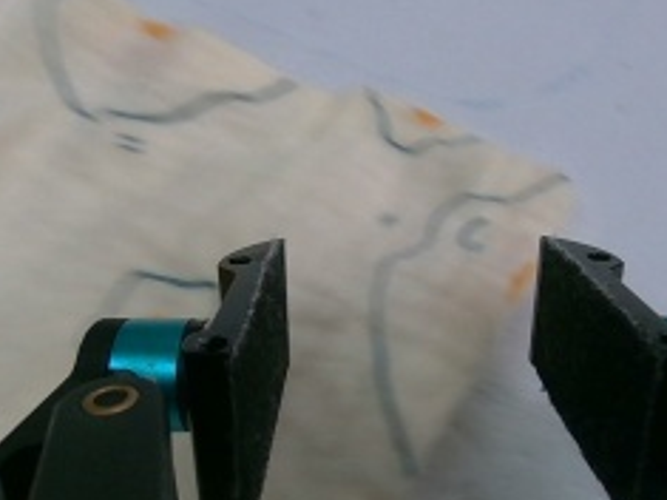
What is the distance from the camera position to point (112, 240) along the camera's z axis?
143 millimetres

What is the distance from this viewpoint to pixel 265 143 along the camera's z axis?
0.155 meters

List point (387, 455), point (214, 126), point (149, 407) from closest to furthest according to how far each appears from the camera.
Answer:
point (149, 407)
point (387, 455)
point (214, 126)

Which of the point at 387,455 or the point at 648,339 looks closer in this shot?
the point at 648,339

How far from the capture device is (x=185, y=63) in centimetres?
17.2

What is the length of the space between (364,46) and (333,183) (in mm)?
47

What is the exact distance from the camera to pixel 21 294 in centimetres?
13.7

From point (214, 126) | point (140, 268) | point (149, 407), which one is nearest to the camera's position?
point (149, 407)

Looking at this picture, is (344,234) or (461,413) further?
(344,234)

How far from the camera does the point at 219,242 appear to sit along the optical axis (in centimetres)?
14.0

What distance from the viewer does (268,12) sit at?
18.1cm

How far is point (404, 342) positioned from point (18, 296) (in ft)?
0.279

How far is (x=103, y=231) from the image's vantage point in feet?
0.473

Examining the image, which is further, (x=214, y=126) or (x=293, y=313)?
(x=214, y=126)

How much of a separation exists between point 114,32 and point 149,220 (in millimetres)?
70

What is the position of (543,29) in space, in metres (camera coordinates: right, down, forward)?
(0.058, -0.061, 0.170)

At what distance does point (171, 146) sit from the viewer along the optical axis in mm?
157

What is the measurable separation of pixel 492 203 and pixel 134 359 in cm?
9.3

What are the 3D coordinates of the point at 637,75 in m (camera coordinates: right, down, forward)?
(0.079, -0.045, 0.158)

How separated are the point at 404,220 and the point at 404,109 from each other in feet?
0.112

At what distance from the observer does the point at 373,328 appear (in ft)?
0.416

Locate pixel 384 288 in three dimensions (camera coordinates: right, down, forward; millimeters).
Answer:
(11, 8, 131)

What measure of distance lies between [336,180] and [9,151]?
0.085 meters
